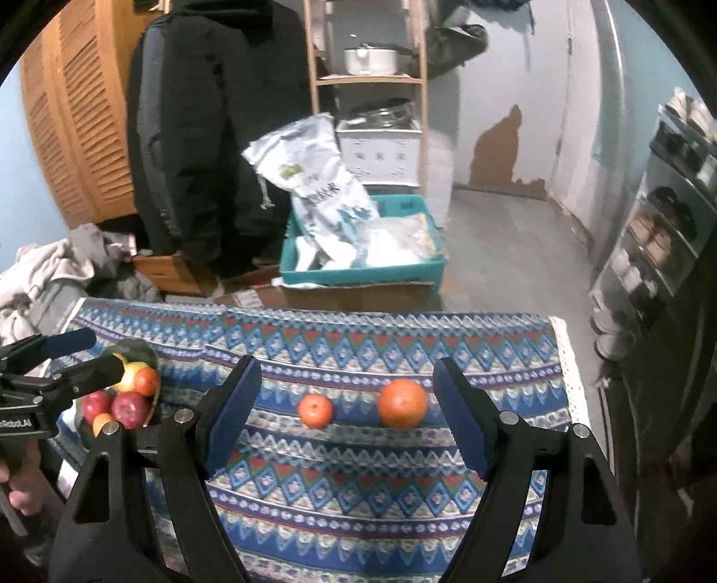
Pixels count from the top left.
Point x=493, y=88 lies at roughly 1.017 m from the camera.
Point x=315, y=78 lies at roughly 0.564 m from the camera.
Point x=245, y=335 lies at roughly 0.426 m from the camera.
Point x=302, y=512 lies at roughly 0.252 m from the camera.
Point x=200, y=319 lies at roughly 0.465 m from the camera.
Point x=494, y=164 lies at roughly 1.353 m from the camera.
